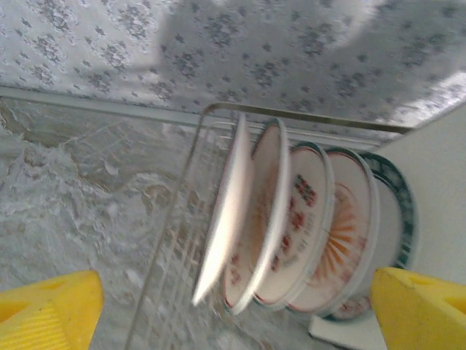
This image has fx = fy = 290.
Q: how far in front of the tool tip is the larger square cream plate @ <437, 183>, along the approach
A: 15.0 centimeters
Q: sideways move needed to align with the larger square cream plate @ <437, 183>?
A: 17.7 centimeters to the right
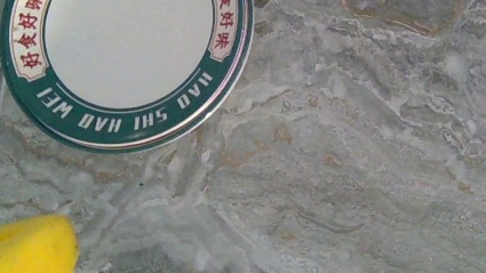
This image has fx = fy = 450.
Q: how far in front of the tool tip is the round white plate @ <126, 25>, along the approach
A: 25.3 centimeters
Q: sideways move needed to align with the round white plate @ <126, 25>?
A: 13.0 centimeters to the left
